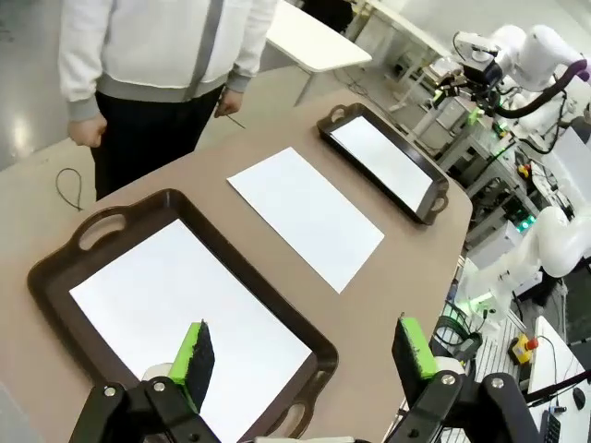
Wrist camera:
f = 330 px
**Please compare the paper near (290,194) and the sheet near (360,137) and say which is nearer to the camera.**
the paper

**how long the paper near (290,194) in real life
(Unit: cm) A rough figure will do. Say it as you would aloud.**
twenty-nine centimetres

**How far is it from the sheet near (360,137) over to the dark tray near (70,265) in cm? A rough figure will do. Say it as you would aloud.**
seventy-seven centimetres

